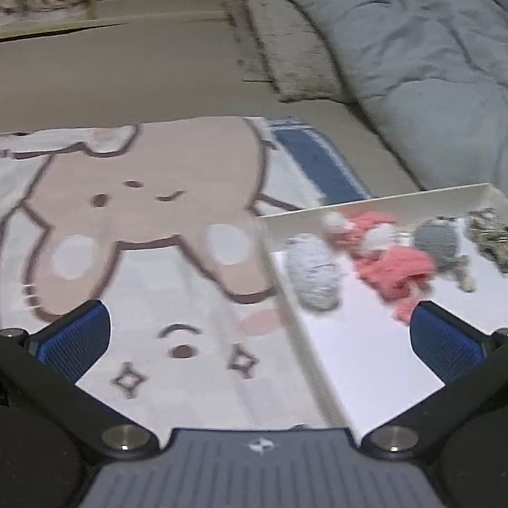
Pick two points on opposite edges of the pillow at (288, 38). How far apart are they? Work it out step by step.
Physical size ≈ 11.2 cm
Endpoints: (262, 51), (313, 26)
Apparent size = sqrt((313 - 262)^2 + (51 - 26)^2) = 57 px
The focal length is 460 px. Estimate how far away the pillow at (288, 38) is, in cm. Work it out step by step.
Distance = focal length * physical size / apparent size = 460 * 11.2 / 57 = 90.4 cm
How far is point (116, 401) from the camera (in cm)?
32.8
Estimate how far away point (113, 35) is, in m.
0.997
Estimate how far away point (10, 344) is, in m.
0.085
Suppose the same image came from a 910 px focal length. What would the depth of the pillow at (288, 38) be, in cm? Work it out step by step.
Distance = focal length * physical size / apparent size = 910 * 11.2 / 57 = 178.8 cm
